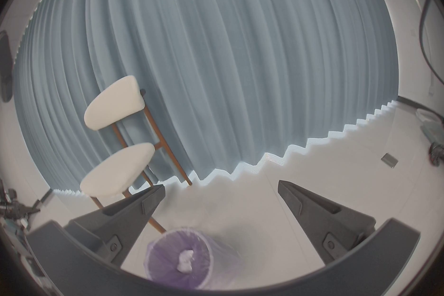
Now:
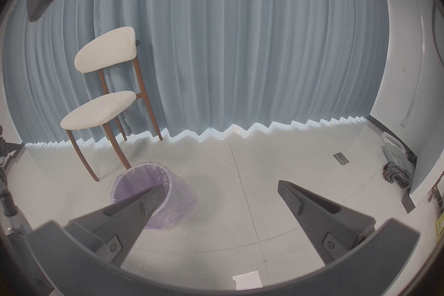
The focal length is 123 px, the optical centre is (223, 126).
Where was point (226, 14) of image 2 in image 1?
[229, 36]
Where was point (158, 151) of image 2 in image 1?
[189, 198]
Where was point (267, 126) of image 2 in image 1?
[304, 145]
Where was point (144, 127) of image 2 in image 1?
[171, 172]
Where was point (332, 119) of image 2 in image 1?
[367, 115]
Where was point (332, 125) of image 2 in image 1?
[368, 122]
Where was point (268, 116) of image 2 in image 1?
[303, 135]
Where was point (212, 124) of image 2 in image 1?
[243, 157]
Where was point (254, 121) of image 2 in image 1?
[288, 144]
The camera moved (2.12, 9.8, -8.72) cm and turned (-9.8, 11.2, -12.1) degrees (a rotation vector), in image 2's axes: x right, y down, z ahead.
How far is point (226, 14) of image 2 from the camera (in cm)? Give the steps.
In image 1: (229, 36)
Lens distortion: too large to triangulate
Depth by eye: about 53.0 cm
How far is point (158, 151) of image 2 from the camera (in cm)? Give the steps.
In image 1: (189, 198)
Lens distortion: too large to triangulate
Depth by eye: about 81.4 cm
